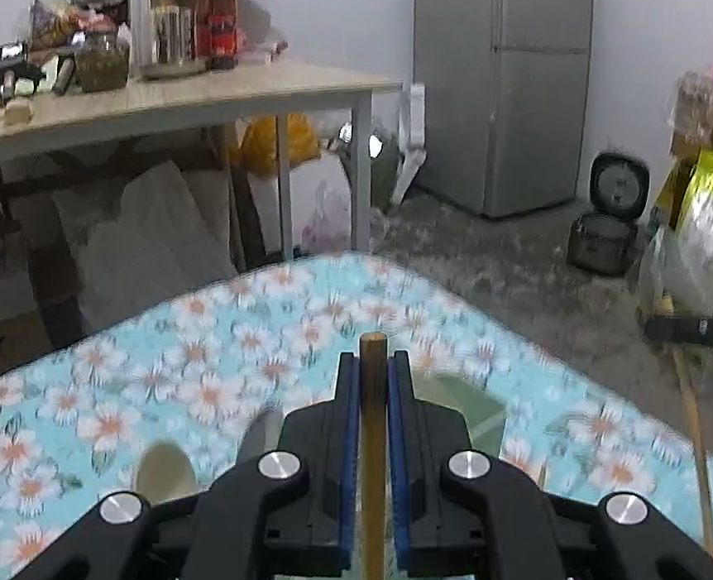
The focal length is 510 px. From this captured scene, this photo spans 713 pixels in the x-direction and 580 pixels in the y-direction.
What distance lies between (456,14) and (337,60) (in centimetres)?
58.7

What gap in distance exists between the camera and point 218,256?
1.472 m

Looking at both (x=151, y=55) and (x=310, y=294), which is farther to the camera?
(x=151, y=55)

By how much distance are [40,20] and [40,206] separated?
25.03 inches

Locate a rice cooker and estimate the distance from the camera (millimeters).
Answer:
(611, 214), 1777 millimeters

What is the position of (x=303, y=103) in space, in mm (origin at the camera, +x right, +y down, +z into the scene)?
(-95, -328, 855)

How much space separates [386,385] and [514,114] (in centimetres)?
207.6

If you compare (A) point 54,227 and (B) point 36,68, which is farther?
(A) point 54,227

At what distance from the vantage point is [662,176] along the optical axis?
1.936 m

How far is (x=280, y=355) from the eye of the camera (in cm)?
54.4

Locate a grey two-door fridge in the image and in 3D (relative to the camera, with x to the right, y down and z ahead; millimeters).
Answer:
(504, 28), at (574, -1009, 1730)

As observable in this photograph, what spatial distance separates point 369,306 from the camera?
0.624 metres

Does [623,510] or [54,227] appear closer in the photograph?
[623,510]

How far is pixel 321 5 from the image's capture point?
200.9 cm

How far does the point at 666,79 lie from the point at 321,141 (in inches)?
60.79

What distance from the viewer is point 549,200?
89.72 inches

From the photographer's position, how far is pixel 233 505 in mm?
72

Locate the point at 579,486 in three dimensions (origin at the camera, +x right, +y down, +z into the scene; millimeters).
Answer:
(186, 170, 379)

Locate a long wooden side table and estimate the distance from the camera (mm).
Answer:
(173, 111), 759 mm

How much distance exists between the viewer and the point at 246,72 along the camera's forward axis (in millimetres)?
1086
